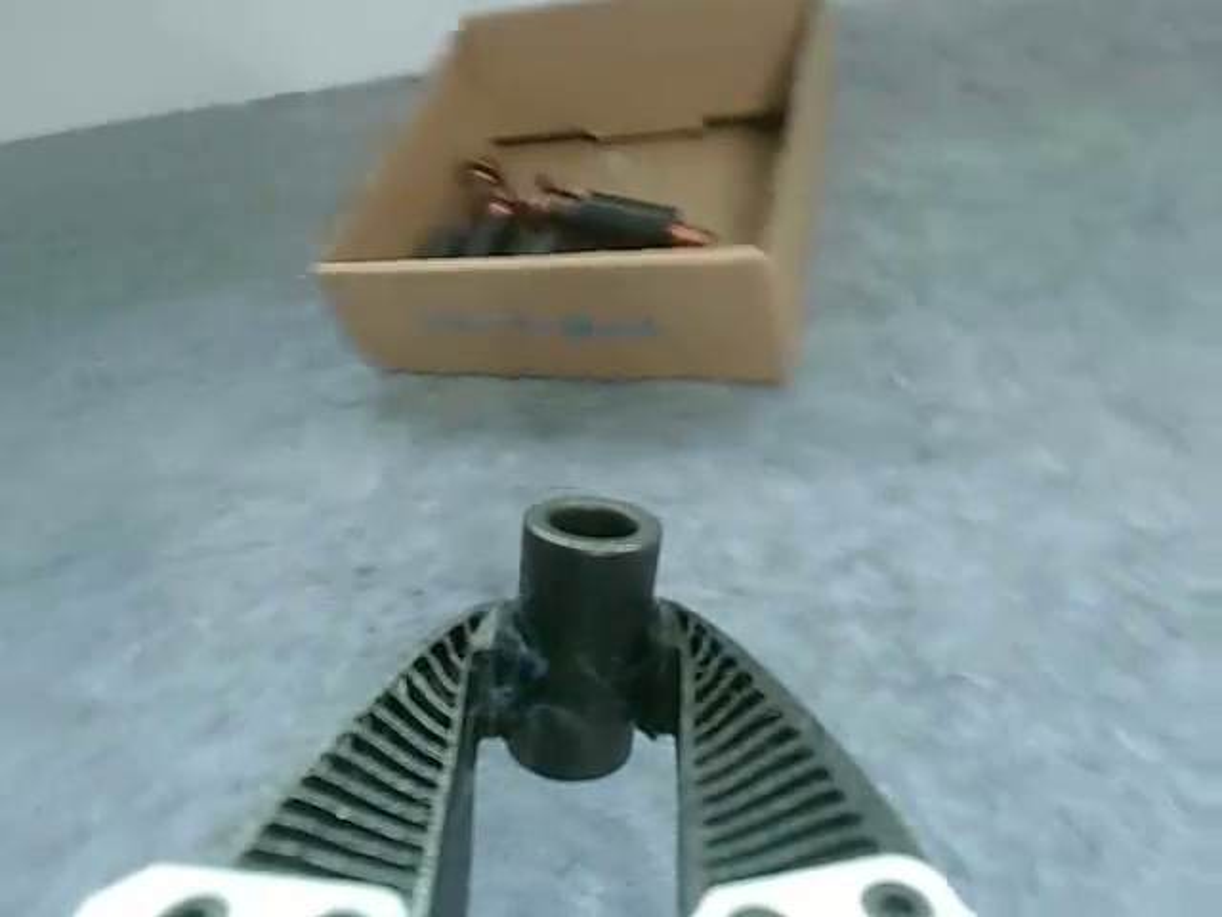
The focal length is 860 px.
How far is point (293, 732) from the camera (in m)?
0.244
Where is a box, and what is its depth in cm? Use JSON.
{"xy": [690, 104], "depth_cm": 35.2}
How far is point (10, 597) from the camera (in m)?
0.304
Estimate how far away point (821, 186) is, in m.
0.323
